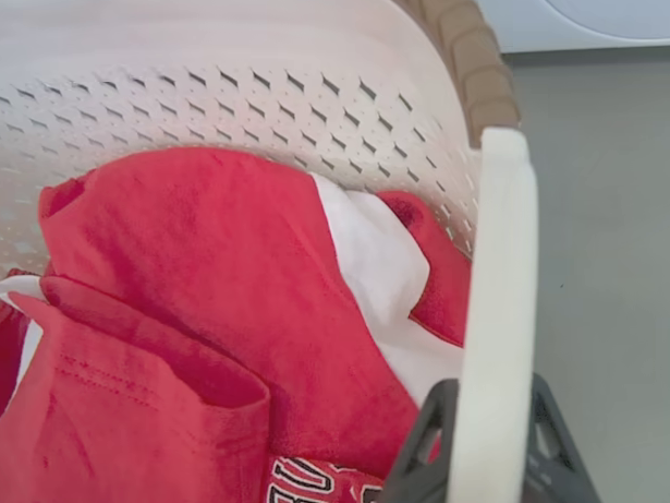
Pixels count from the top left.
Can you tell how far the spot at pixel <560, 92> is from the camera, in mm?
247 mm
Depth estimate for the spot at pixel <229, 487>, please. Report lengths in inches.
7.8 in
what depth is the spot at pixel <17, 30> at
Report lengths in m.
0.188 m
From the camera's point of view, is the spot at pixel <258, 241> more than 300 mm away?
no
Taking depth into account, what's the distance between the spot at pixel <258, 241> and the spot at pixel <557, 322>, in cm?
13.1 cm
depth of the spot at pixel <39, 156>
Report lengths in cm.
25.8 cm
